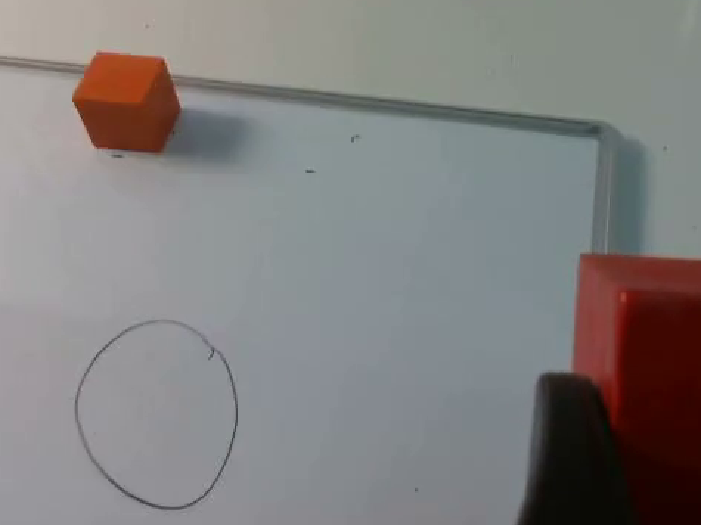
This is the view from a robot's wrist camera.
The camera sees the orange cube at a depth of 0.608 m.
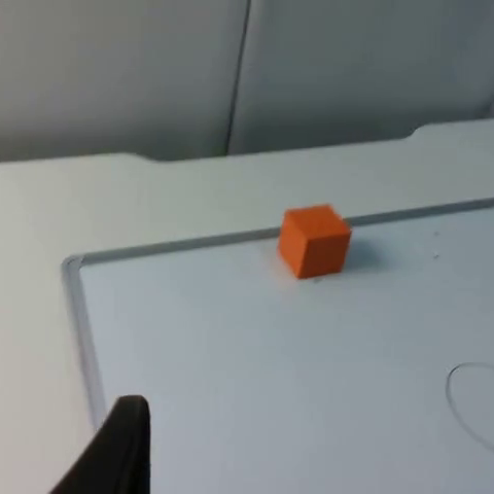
The camera sees the orange cube at a depth of 0.596 m.
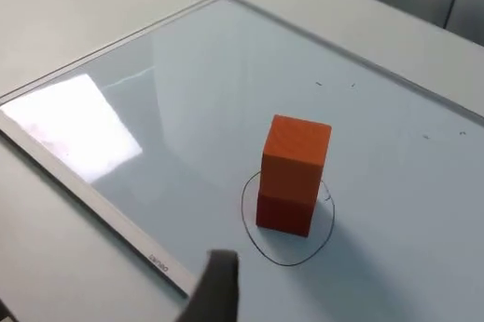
The camera sees the orange cube at <296, 155> at a depth of 0.448 m.
